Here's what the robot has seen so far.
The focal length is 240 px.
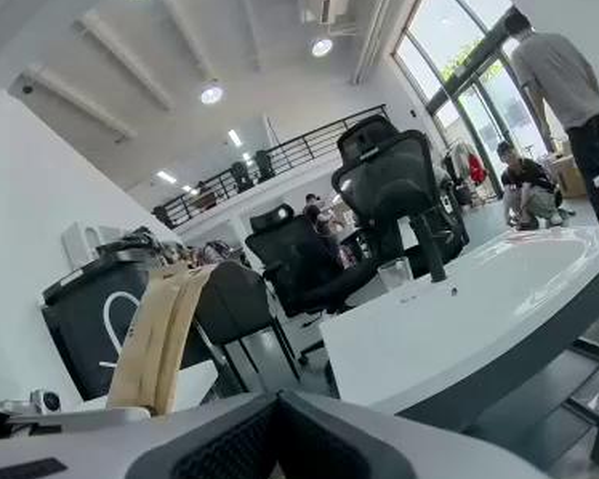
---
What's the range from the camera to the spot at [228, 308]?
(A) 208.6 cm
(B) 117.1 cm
B
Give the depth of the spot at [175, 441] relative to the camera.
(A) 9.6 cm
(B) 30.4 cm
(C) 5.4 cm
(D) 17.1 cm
C
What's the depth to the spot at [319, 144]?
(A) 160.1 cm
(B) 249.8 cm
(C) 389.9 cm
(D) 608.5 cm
D
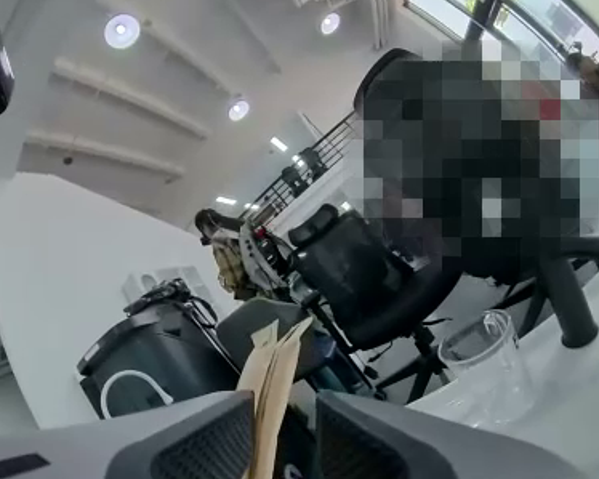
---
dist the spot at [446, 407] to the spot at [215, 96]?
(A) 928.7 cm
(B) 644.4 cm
B
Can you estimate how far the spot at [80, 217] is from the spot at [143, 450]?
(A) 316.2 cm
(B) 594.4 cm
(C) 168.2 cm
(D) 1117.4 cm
A
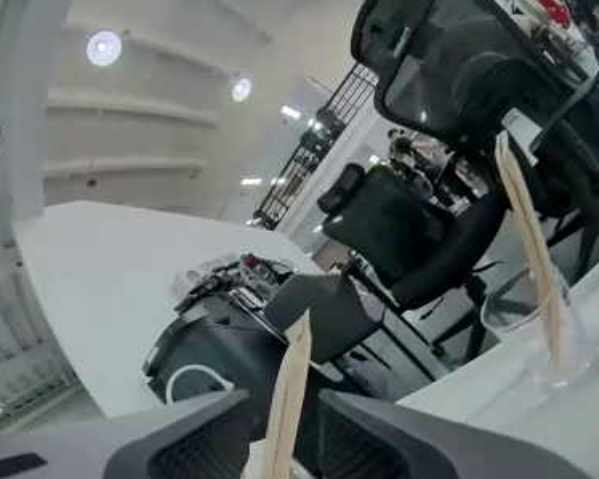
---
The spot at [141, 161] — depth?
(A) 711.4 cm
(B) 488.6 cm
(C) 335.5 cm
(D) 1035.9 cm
B
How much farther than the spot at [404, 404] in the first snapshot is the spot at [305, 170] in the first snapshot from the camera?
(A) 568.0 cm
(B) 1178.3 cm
A
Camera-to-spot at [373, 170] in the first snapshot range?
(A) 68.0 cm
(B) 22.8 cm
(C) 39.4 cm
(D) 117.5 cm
D
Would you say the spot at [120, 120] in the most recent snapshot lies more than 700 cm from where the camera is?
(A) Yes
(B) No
B
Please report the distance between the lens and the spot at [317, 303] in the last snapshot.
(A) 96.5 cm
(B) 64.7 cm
A
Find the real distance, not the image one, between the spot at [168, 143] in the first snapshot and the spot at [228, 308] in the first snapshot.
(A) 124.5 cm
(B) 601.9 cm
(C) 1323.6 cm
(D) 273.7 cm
B
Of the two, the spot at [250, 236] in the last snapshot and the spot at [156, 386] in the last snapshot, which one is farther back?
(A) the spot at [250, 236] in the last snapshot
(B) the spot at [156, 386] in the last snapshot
A
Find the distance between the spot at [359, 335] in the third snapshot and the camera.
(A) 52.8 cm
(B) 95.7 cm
B
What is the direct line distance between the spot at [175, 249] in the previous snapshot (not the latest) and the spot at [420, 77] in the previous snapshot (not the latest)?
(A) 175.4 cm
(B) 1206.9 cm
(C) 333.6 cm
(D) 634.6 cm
C
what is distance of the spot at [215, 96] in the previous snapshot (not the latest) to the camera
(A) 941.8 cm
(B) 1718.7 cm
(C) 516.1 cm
C
